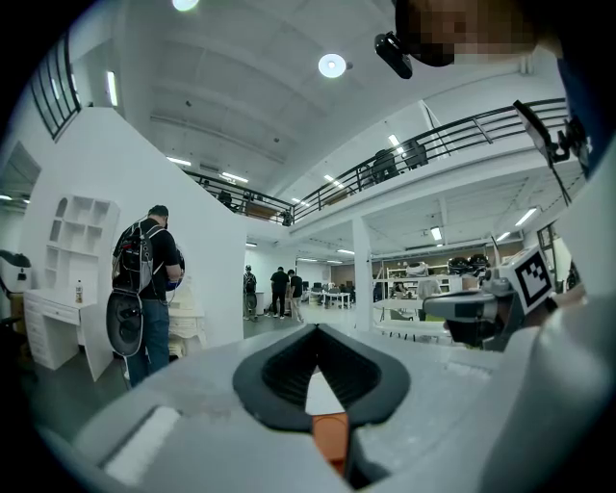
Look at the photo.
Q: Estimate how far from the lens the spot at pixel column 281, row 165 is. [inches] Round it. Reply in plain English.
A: The spot at pixel column 281, row 165 lies at roughly 222 inches from the camera.
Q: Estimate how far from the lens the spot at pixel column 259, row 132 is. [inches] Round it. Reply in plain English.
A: The spot at pixel column 259, row 132 lies at roughly 160 inches from the camera.
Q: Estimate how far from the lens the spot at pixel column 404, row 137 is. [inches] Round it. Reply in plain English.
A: The spot at pixel column 404, row 137 lies at roughly 147 inches from the camera.
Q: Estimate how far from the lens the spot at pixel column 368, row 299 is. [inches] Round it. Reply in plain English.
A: The spot at pixel column 368, row 299 lies at roughly 93 inches from the camera.
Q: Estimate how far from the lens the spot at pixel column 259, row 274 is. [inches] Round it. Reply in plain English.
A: The spot at pixel column 259, row 274 lies at roughly 188 inches from the camera.
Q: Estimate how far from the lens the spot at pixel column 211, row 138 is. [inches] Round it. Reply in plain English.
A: The spot at pixel column 211, row 138 lies at roughly 155 inches from the camera.
